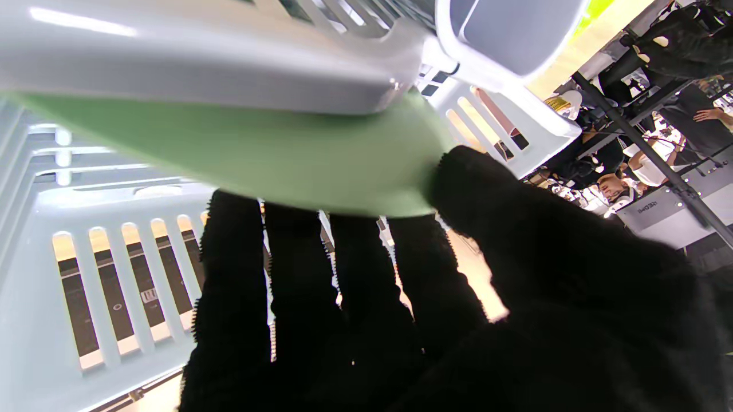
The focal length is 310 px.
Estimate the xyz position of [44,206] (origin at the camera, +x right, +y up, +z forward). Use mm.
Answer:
(-231, -2, 219)

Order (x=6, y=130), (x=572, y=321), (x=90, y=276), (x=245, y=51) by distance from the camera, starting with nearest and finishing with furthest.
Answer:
(x=572, y=321) < (x=245, y=51) < (x=6, y=130) < (x=90, y=276)

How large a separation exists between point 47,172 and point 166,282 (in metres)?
0.116

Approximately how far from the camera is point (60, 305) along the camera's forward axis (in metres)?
0.217

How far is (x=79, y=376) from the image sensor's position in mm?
206

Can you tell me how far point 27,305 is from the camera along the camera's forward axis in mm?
206

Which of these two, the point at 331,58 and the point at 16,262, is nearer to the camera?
the point at 331,58

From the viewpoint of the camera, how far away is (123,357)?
0.736 feet

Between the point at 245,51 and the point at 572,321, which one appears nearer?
the point at 572,321

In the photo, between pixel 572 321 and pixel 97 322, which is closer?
pixel 572 321

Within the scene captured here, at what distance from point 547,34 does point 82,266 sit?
0.366 metres

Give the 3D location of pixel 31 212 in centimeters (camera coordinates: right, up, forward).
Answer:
(-23.6, -0.6, 21.5)

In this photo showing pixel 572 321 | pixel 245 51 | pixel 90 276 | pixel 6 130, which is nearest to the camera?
pixel 572 321

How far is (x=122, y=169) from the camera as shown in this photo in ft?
0.779

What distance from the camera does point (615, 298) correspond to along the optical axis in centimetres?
5.6

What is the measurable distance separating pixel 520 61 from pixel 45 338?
1.193 feet

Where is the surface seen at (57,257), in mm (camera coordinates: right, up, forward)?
(-231, -40, 228)

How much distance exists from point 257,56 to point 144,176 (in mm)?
242

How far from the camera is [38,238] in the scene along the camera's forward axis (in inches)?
8.80

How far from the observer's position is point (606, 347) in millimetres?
51

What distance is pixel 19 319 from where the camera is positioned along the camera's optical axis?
0.658ft

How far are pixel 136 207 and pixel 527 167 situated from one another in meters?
0.383

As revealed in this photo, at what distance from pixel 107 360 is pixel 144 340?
0.078ft
